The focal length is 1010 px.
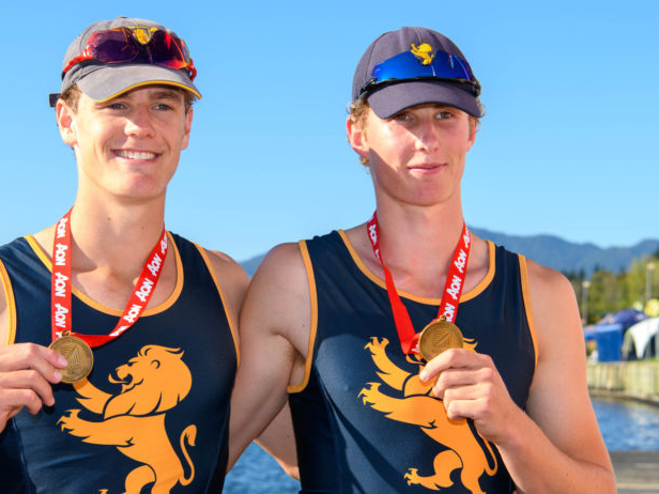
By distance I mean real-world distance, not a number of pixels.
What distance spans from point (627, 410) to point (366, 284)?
64.4 m

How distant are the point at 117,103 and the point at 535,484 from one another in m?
1.75

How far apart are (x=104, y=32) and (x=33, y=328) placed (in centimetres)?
98

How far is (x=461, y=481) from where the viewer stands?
3.14 m

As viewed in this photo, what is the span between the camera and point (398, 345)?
10.4 feet

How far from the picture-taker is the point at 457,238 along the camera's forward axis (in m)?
3.46

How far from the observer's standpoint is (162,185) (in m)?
3.25

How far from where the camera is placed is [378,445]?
312 cm

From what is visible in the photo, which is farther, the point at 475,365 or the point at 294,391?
the point at 294,391

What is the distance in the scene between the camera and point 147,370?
3112mm

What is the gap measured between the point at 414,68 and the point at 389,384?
103cm

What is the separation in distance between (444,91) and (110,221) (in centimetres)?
116

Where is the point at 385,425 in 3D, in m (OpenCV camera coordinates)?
(0.17, 0.55, 3.13)

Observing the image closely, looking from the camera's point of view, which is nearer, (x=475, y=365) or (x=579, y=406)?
(x=475, y=365)

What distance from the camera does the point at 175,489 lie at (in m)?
3.07

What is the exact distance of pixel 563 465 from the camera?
10.1 feet

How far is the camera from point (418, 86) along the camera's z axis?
3.30m

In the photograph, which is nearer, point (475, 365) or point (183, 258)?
point (475, 365)

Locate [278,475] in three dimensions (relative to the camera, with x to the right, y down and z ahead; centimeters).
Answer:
(-221, 994, 4363)

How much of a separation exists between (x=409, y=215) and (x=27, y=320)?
1299 millimetres

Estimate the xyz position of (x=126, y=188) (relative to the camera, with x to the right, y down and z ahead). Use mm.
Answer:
(-642, -185, 3172)
